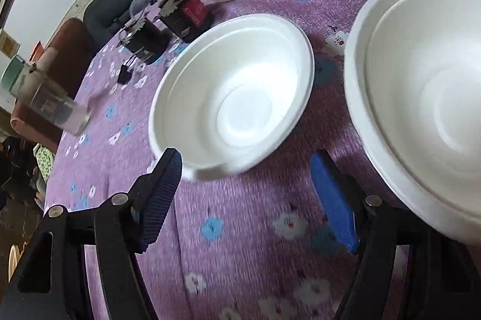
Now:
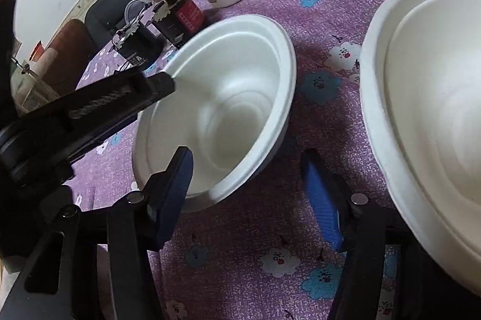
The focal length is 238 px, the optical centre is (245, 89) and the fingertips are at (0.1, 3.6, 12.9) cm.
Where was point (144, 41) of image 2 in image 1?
[151, 36]
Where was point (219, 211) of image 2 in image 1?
[232, 185]
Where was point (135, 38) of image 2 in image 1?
[142, 33]
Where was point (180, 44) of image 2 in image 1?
[187, 38]
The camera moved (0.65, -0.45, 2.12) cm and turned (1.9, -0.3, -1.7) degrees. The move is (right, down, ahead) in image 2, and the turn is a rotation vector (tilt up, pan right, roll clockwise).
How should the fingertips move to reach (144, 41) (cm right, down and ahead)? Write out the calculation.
Match in image 1: (151, 36)
Lens distortion: small
With the camera's turn undone = (151, 36) rotated by (-1.9, 0.3, 1.7) degrees = (155, 42)
Parallax in x = 155 - 144 = 11 px
Pixels from centre = 155 - 245 = -90 px
Depth = (focal length * move right - pixels from centre * move ahead) / parallax = (238 * 0.65 - (-90) * 2.12) / 11 = (154.7 - (-190.8)) / 11 = 345.5 / 11 = 31.4 cm
Right of the camera ≈ -14.5 cm
Down from the camera ≈ -6.9 cm
From the fingertips = (right, down, depth) - fingertips = (-14.5, -6.9, 31.4) - (0.1, 3.6, 12.9) = (-14.6, -10.5, 18.5) cm
Between the fingers? no
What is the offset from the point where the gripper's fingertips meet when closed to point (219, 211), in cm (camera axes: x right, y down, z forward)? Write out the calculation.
Match in image 1: (232, 185)
Lens distortion: too large to triangulate
Estimated depth ≈ 13.8 cm
Right of the camera ≈ -1.7 cm
Down from the camera ≈ 7.9 cm
From the fingertips = (right, down, depth) - fingertips = (-1.7, 7.9, 13.8) - (0.1, 3.6, 12.9) = (-1.8, 4.3, 0.9) cm
Between the fingers? no
